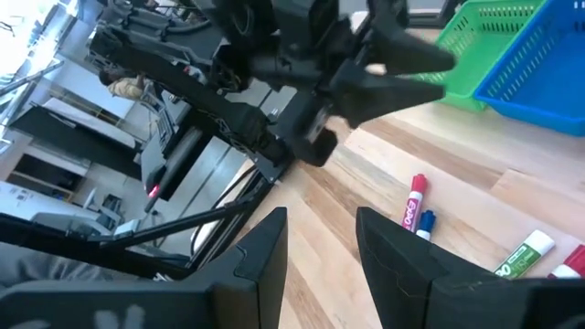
Prompt: How far forward until the jaws are level with the blue bin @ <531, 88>, in inches?
Response: The blue bin: 11 inches.

Prompt: Please identify which of the green-capped marker @ <537, 245> and the pink marker @ <419, 181> is closest to the gripper fingertips.
Response: The closer one is the green-capped marker.

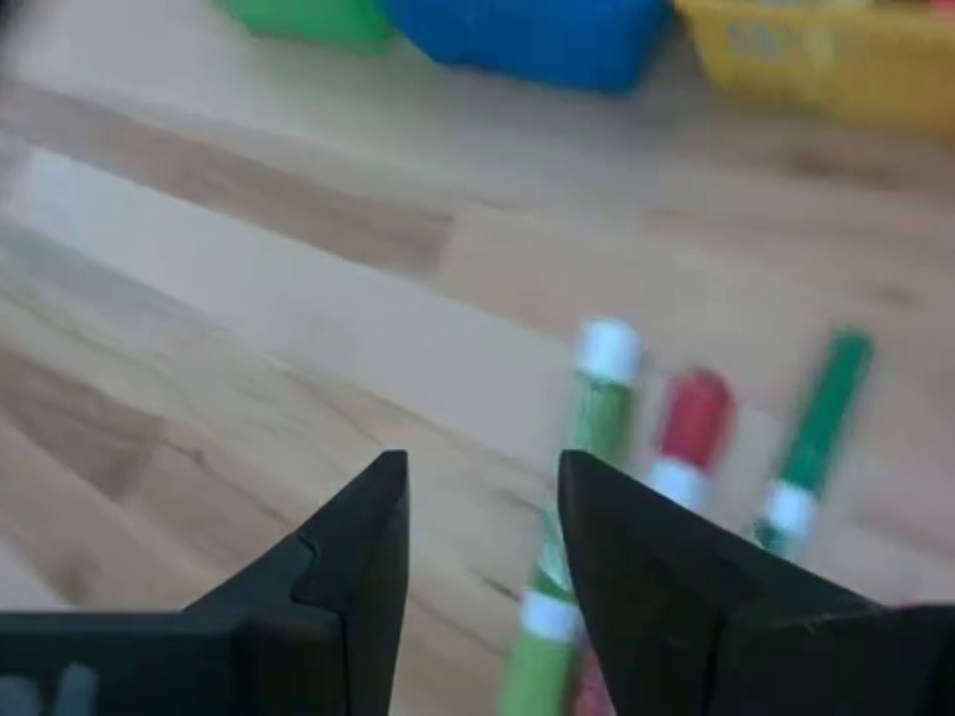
Prompt: How far forward until the jaws are level with the yellow bin @ <904, 68>, in inches?
Response: The yellow bin @ <904, 68>: 3 inches.

Prompt: Please identify which of the blue bin @ <572, 42> and the light green marker @ <542, 665> is closest to the gripper fingertips.
Response: The closer one is the light green marker.

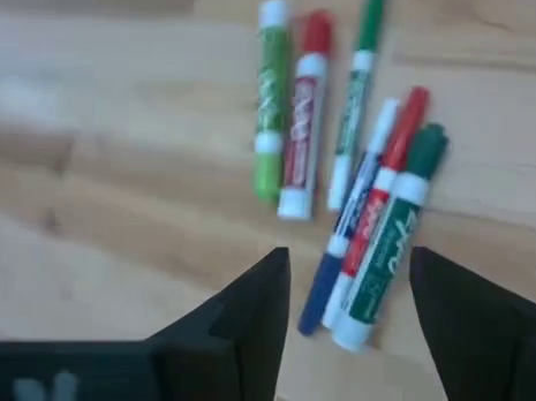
Prompt: How far forward until the jaws are level with the blue marker @ <330, 266>, in inches?
Response: The blue marker @ <330, 266>: 3 inches.

Prompt: Please identify which of the light green marker @ <273, 8> and the red marker @ <412, 116> is closest to the gripper fingertips.
Response: The closer one is the red marker.

